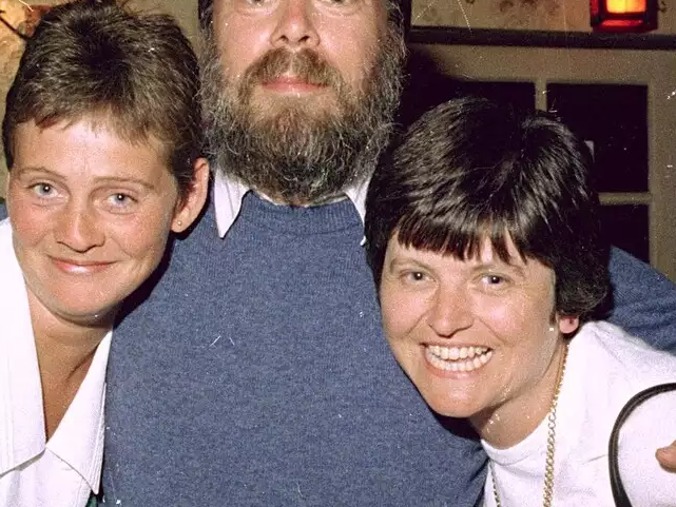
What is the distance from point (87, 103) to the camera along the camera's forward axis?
4.38 feet

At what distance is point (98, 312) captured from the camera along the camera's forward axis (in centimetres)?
139

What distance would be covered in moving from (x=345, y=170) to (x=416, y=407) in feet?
1.20

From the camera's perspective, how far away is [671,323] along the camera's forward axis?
63.6 inches

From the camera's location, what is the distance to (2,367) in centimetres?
133

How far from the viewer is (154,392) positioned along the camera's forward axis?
151 centimetres

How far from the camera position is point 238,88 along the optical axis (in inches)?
66.0

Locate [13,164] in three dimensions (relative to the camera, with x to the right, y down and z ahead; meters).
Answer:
(-0.39, -0.11, 1.40)

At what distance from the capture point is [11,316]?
1.36 meters

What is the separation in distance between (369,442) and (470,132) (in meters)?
0.42

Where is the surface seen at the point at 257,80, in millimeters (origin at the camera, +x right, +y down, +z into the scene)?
(-114, -243, 1663)

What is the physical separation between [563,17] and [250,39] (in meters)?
3.46

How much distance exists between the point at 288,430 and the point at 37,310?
353 millimetres

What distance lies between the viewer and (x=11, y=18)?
4215mm

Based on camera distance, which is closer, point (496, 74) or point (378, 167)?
point (378, 167)

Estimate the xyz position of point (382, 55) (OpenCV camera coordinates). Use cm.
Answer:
(6, -29, 174)

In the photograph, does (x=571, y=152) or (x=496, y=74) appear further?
(x=496, y=74)

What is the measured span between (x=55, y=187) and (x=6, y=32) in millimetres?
3095

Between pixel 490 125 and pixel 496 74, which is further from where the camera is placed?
pixel 496 74

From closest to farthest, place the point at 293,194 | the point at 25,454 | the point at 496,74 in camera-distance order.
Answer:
the point at 25,454 → the point at 293,194 → the point at 496,74

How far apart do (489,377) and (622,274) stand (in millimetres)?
386

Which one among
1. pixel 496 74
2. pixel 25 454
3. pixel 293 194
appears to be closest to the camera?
pixel 25 454

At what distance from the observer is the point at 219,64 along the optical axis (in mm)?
1712
